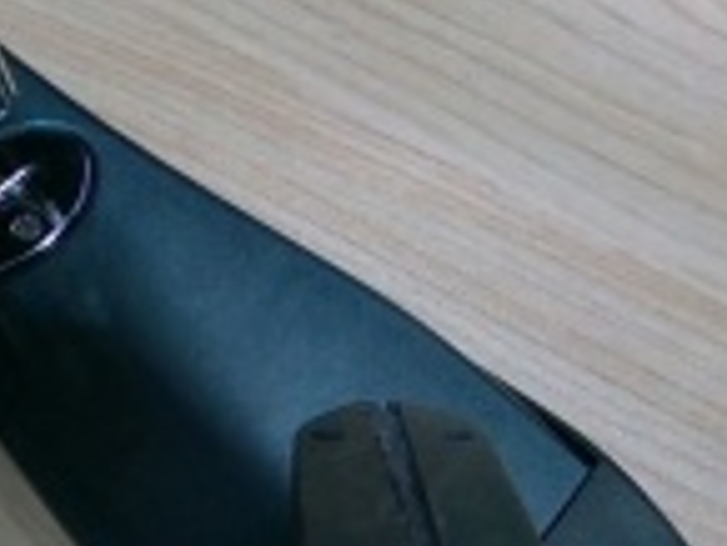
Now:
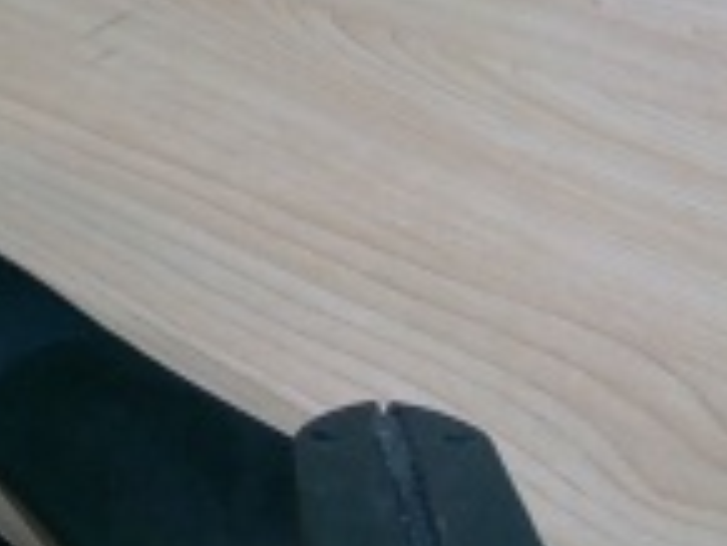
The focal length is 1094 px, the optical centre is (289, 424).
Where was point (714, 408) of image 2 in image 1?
out of view
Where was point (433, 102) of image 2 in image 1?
out of view
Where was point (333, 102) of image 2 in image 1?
out of view
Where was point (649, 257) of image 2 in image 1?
out of view
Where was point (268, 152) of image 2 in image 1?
out of view
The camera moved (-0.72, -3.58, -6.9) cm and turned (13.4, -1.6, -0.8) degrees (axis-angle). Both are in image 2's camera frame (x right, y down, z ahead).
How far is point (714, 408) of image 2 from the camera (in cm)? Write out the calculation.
In image 1: out of view, so can't triangulate
Depth ~ 25.6 cm
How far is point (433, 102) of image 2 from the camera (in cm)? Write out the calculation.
In image 1: out of view, so can't triangulate
Depth ~ 36.5 cm
